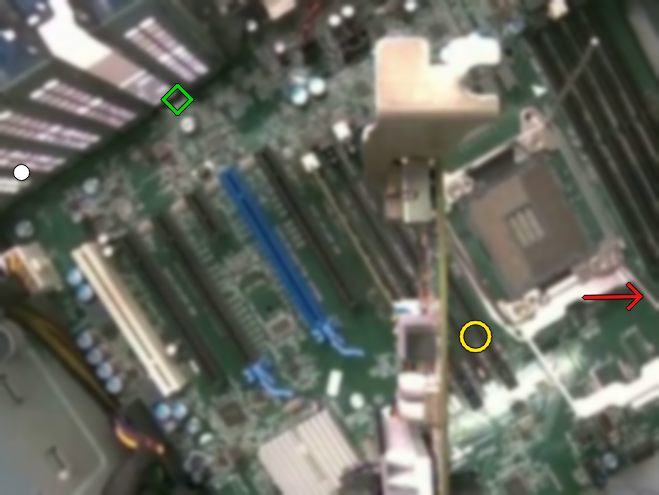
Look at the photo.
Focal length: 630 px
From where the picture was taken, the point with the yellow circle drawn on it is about 32 cm away.
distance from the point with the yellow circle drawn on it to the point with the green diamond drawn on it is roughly 19 cm
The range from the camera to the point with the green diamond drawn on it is 32 cm.
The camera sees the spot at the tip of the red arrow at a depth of 32 cm.
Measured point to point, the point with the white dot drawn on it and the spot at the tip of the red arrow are 31 cm apart.
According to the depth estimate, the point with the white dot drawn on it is 30 cm from the camera.
